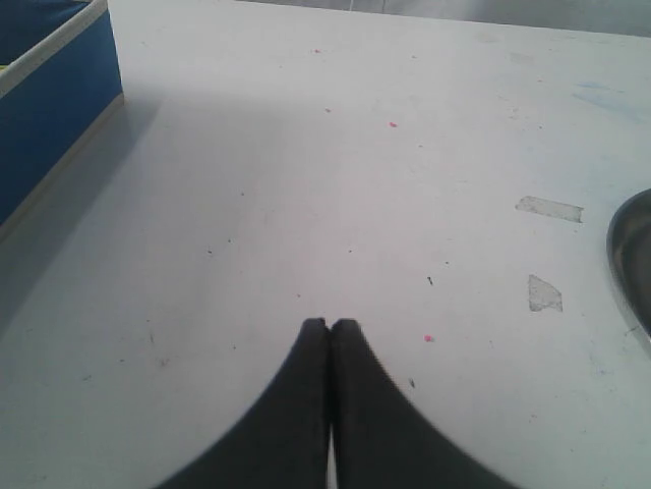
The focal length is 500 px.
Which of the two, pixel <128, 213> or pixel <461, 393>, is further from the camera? Pixel <128, 213>.
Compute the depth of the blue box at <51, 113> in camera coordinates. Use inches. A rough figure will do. 13 in.
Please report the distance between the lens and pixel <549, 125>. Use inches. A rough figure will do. 19 in.
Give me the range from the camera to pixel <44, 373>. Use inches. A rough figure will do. 10 in.
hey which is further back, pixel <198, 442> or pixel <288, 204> Pixel <288, 204>.
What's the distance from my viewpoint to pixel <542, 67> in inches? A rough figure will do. 23 in.
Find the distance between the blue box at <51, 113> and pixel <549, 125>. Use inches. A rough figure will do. 17 in.
